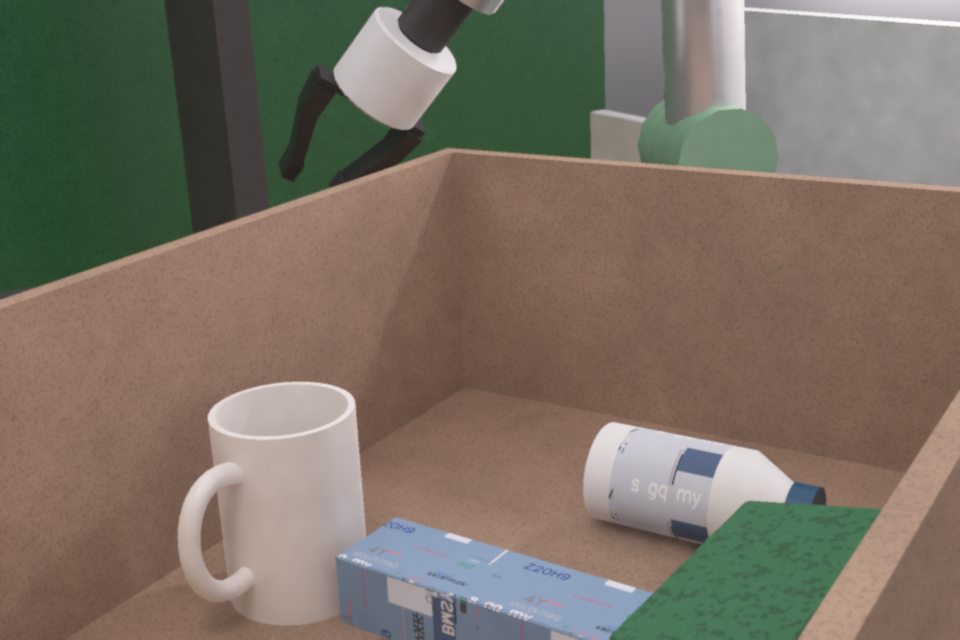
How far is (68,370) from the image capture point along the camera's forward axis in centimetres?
57.1

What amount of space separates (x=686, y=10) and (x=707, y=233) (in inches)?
12.41

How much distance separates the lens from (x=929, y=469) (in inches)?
13.78

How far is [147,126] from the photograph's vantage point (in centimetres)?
396.6

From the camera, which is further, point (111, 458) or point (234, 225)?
point (234, 225)

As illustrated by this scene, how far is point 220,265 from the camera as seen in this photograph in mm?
646

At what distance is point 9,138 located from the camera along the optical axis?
11.822 ft

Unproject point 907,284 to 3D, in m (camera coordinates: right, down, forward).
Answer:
(0.235, -0.020, 0.683)

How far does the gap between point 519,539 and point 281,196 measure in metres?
3.91

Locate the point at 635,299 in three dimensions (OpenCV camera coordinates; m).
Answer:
(0.097, -0.013, 0.778)

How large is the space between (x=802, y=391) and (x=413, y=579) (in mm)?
293

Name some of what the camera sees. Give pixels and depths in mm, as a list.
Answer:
- bottle [680,482]: 627 mm

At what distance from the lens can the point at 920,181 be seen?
1.21 m

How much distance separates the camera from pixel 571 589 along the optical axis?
1.788ft

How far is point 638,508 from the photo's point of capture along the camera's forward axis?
0.64 metres

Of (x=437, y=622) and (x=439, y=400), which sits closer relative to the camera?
(x=437, y=622)

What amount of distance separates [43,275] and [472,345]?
10.493 ft

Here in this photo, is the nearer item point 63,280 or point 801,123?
point 63,280
